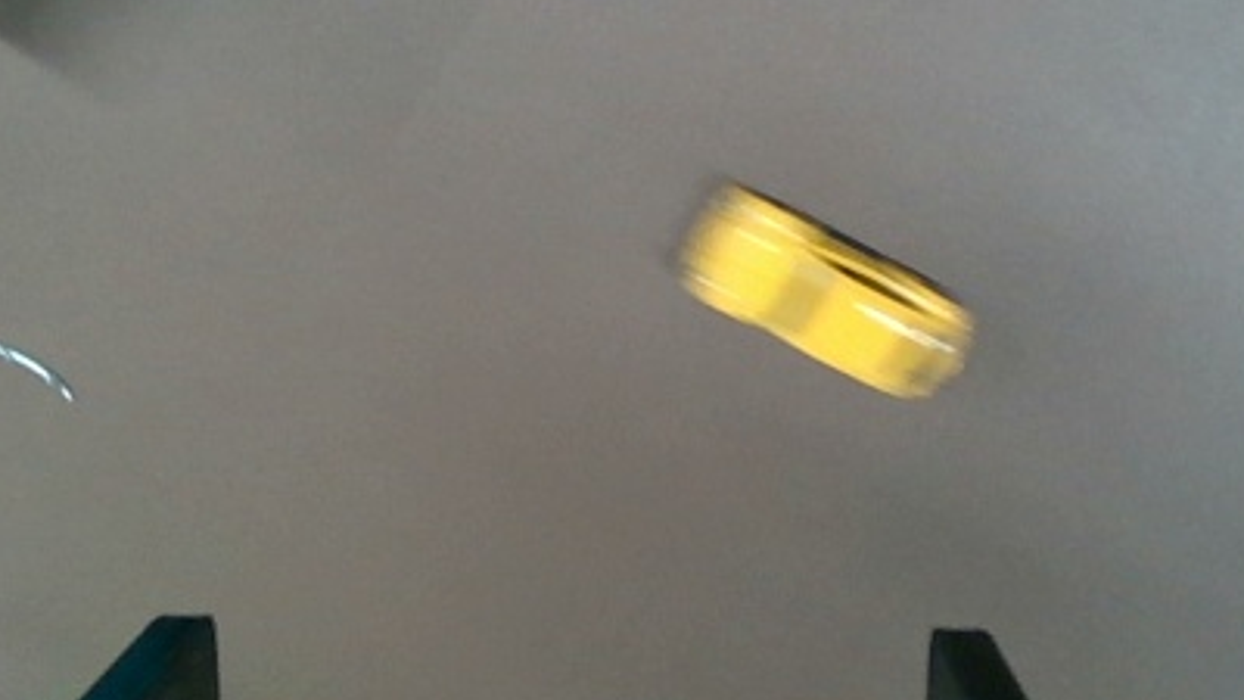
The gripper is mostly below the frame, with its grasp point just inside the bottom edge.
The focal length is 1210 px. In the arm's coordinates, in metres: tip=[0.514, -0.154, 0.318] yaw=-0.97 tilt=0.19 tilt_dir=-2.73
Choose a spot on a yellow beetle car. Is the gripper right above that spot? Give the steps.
Yellow beetle car: pixel (760, 262)
Going straight down, the gripper lands at: (650, 175)
Gap right in the picture: about 0.042 m
Gap up in the picture: about -0.034 m
Picture right, in the arm's axes = (cos(yaw), sin(yaw)) = (cos(-0.97), sin(-0.97)) = (0.565, -0.825)
Picture up, in the arm's axes = (-sin(yaw), cos(yaw)) = (0.825, 0.565)
Move = gap right * picture right + gap up * picture up = 0.042 * (0.565, -0.825) + (-0.034) * (0.825, 0.565) = (-0.004, -0.054) m
Goal = tip + move = (0.514, -0.154) + (-0.004, -0.054) = (0.510, -0.208) m
Length of the move = sqrt((-0.004)^2 + (-0.054)^2) = 0.054 m
Lined up (within 0.02 m)? 0.054 >= 0.02, so no
